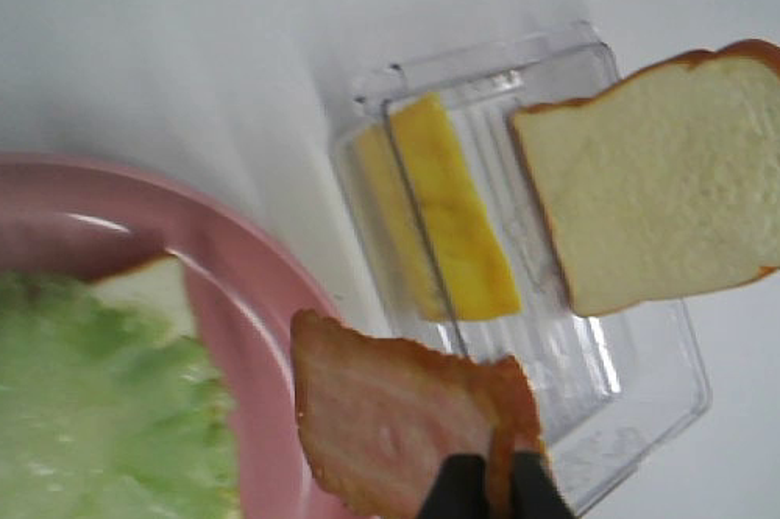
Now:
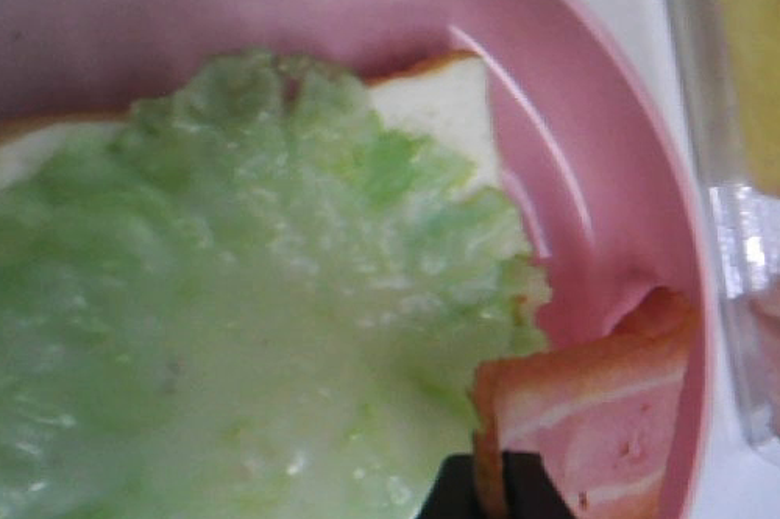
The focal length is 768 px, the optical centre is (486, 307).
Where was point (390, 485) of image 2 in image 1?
out of view
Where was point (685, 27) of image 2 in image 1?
[359, 215]
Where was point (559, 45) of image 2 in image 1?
[231, 242]
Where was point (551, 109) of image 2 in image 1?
[240, 282]
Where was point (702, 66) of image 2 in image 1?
[376, 239]
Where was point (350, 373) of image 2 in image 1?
[78, 472]
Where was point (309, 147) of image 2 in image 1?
[38, 325]
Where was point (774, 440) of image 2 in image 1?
hidden
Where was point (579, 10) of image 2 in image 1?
[237, 220]
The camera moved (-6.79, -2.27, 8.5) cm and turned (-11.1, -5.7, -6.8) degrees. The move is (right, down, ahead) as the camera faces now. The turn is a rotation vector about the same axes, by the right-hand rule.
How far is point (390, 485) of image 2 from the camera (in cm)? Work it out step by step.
Same point in image 1: out of view, so can't triangulate
Estimated depth ≈ 15.5 cm
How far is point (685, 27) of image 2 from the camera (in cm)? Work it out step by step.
Same point in image 1: (359, 215)
Lens distortion: small
Without the rotation = (359, 215) rotated by (11.1, 5.7, 6.8) degrees = (454, 50)
Shift in x = 454 - 685 = -231 px
Pixels from centre = 454 - 486 = -32 px
Depth = (focal length × move right - pixels from centre × move ahead) / shift = (768 × (-6.79) - (-32) × 8.5) / (-231) = (-5214.72 - (-272)) / (-231) = -4942.72 / (-231) = 21.4 cm
